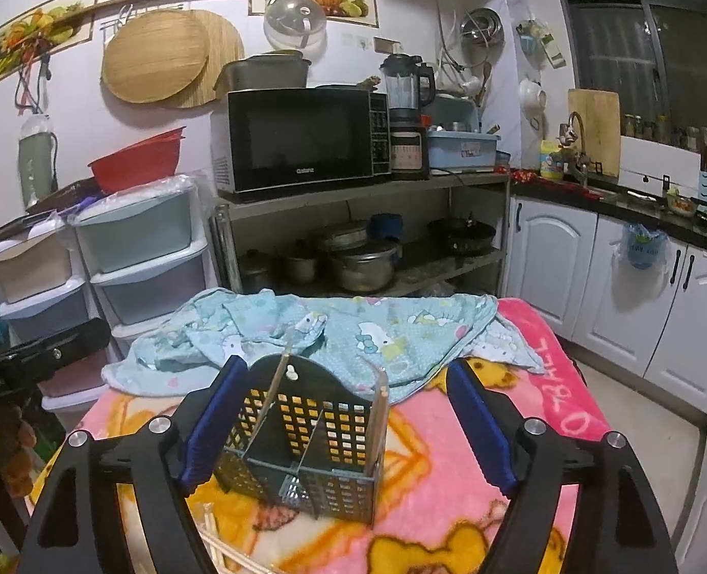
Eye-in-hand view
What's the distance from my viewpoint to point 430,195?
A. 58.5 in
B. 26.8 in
A
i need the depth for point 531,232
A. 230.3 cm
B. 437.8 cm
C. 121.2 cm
C
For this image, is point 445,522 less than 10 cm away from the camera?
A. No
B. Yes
A
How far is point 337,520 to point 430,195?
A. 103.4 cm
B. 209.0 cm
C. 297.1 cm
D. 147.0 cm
D
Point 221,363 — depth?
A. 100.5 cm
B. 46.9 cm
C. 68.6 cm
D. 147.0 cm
B
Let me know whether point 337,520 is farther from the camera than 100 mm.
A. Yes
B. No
A
